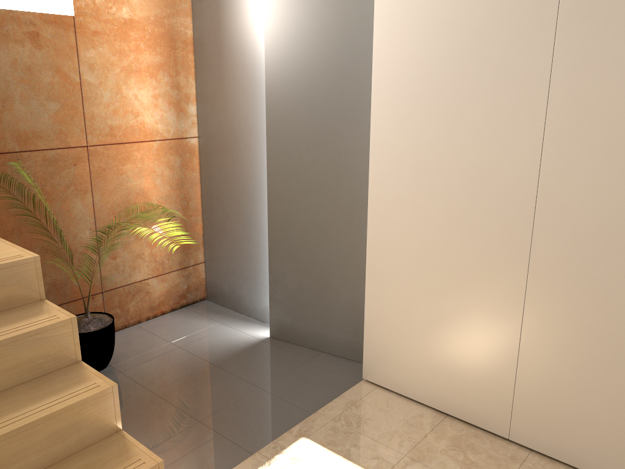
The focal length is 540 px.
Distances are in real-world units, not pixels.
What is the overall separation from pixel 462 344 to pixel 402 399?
488 millimetres

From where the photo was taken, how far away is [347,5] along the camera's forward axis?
2714mm

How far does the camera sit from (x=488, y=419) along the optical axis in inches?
97.0

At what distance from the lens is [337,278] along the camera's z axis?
312cm

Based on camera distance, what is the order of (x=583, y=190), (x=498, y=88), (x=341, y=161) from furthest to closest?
(x=341, y=161) > (x=498, y=88) > (x=583, y=190)

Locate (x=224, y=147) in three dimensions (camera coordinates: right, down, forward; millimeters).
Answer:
(-583, -579, 3604)

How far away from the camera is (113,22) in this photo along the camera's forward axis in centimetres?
317

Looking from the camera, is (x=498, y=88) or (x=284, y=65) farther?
(x=284, y=65)

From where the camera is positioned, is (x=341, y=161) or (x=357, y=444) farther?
(x=341, y=161)

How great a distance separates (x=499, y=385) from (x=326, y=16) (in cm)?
198

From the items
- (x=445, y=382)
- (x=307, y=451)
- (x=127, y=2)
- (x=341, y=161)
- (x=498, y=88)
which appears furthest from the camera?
(x=127, y=2)

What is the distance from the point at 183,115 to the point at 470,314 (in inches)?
91.2

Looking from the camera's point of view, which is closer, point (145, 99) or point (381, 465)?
point (381, 465)

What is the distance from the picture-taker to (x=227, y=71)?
11.3 feet

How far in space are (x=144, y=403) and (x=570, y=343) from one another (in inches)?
79.4

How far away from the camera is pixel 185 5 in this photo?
352 cm

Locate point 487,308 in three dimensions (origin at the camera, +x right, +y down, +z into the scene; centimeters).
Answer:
(76, 32, 235)

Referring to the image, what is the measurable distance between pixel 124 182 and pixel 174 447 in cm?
171

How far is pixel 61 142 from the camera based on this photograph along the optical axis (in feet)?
10.0

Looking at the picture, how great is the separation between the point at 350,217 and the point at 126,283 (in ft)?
5.22

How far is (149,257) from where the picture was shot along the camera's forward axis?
12.0 ft

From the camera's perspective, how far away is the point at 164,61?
11.4 feet

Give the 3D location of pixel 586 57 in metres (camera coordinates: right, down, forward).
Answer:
(0.97, -0.63, 1.92)
